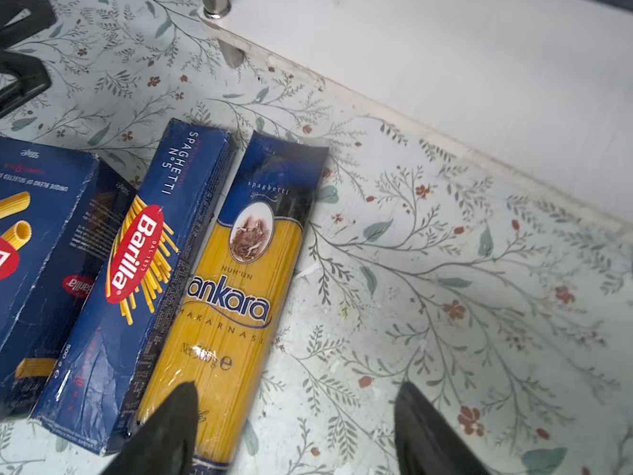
In gripper coordinates, the offset from the fingertips to the spaghetti box @ (86,407) is one hundred fifty millimetres left, one hundred thirty-three millimetres down and eighty-nine millimetres forward.
Lining my fingers up with the yellow spaghetti packet takes a sideways move of fifty-seven millimetres left.
The approach-axis offset between the TCP and the yellow spaghetti packet is one hundred thirty millimetres.
